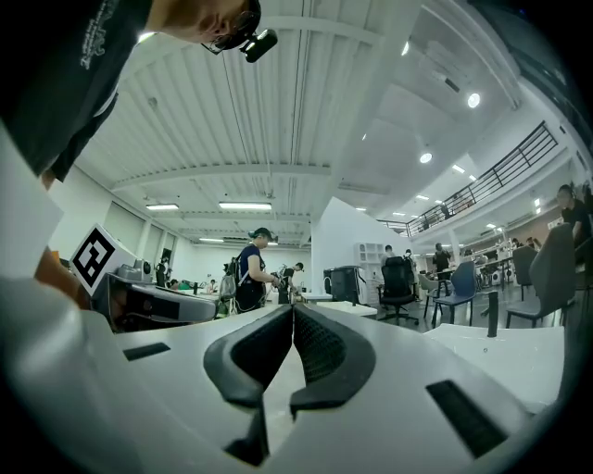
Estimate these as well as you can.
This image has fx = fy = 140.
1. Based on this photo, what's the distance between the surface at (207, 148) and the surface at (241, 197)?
1.43 m
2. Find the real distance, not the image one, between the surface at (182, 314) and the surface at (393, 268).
2.87 m
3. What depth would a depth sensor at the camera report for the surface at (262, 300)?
1.27 m
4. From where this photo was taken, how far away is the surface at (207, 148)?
1.79 m
